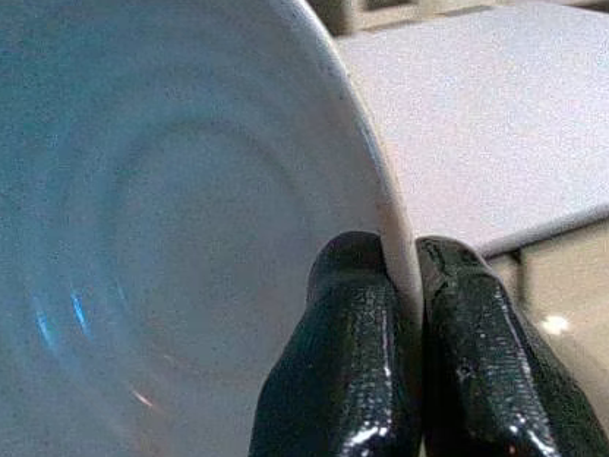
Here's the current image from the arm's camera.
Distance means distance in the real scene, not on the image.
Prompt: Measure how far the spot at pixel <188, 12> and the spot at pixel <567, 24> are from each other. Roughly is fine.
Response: Looks like 84 cm.

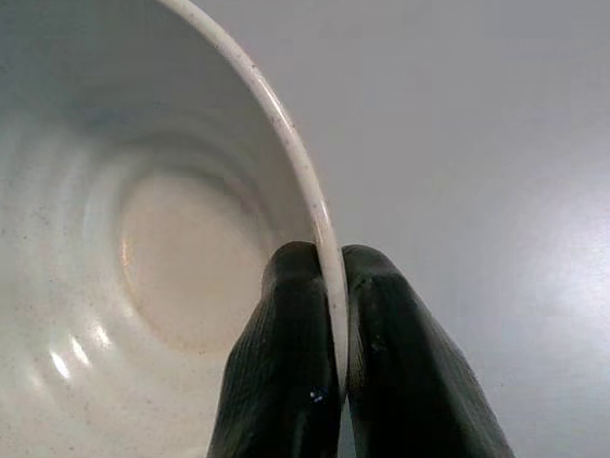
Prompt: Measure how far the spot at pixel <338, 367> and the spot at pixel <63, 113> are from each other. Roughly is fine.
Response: Looks like 12 cm.

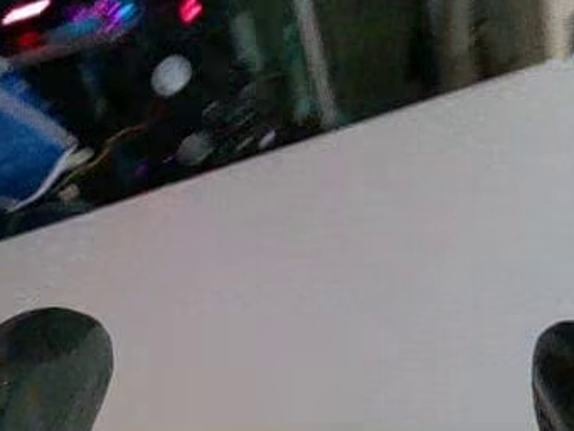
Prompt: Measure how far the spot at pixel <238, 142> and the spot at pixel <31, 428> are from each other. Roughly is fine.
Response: Looks like 90 cm.

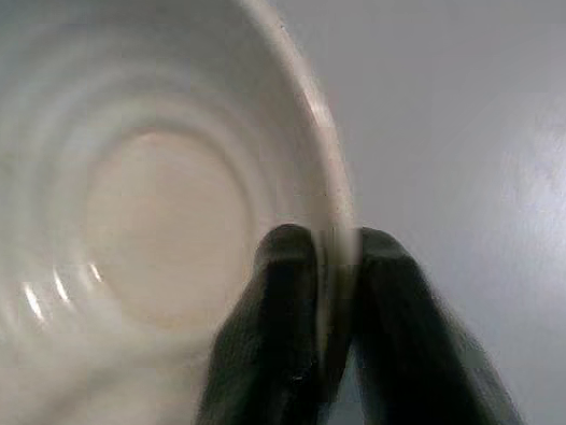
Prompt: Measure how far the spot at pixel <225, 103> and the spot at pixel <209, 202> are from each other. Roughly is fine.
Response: Looks like 3 cm.

